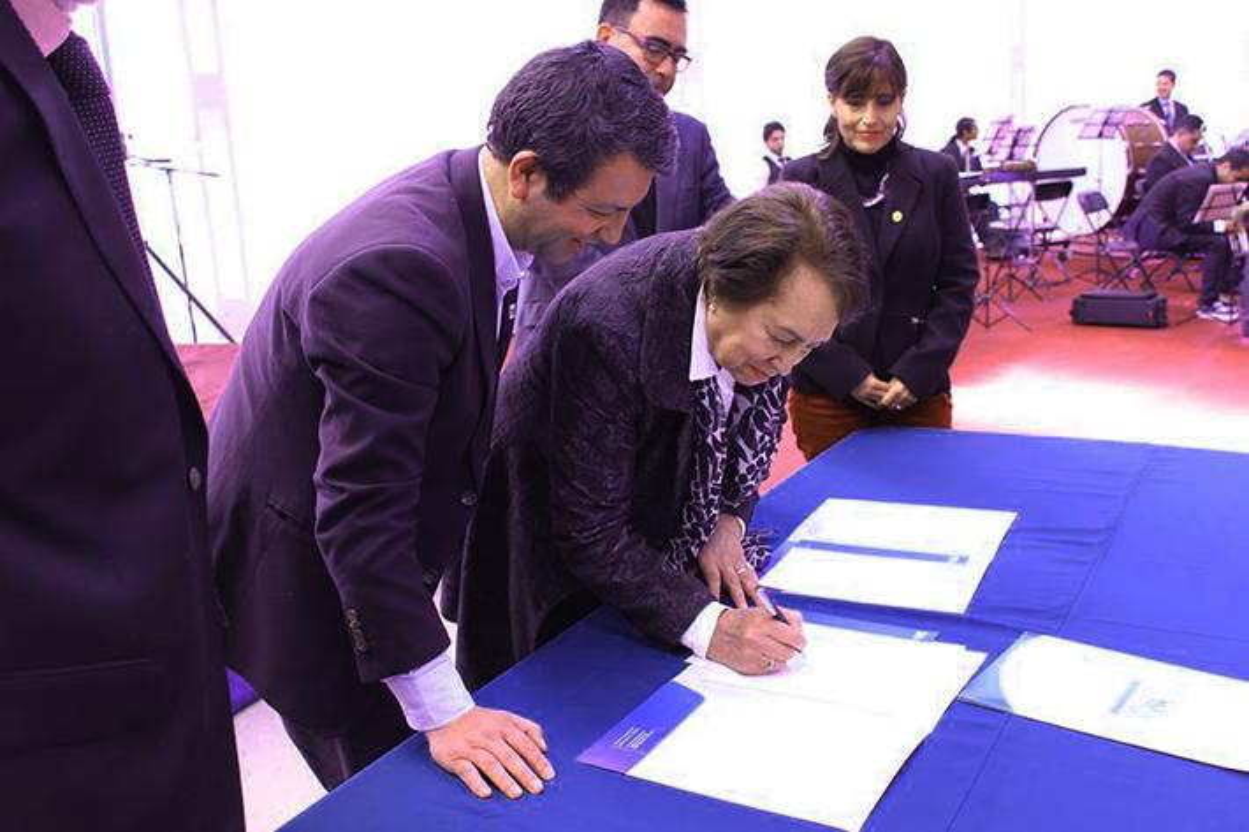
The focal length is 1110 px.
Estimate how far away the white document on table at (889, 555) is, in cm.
160.0
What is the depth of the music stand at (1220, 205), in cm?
736.7
